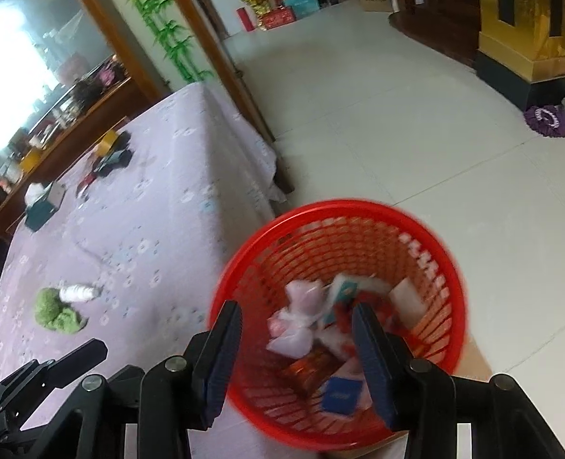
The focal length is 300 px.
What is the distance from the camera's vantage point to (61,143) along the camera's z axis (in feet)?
2.701

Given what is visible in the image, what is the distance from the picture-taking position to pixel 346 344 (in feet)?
0.907

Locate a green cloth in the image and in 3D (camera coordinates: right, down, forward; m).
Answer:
(55, 309), at (-0.366, 0.126, 0.353)

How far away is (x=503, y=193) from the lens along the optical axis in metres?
0.976

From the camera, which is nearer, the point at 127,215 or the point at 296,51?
the point at 127,215

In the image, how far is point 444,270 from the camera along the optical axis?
200 mm

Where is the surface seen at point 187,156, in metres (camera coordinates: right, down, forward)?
(-0.160, -0.123, 0.465)

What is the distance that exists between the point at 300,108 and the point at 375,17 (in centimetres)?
180.7

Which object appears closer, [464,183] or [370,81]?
[464,183]

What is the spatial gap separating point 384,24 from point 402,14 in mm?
226

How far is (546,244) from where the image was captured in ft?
2.585

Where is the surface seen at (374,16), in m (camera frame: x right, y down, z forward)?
(0.965, -2.333, 2.460)

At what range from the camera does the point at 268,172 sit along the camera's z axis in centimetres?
85.0

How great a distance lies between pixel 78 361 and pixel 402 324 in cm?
28.6

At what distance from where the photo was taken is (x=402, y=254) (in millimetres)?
257

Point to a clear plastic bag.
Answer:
(301, 300)

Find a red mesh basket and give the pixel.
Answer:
[334,207]

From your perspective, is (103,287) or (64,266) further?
(64,266)

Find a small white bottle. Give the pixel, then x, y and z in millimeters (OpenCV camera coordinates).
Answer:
[78,293], at (-309, 96, 358)

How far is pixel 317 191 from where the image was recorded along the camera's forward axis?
1.353 m

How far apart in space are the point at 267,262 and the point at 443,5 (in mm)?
2833
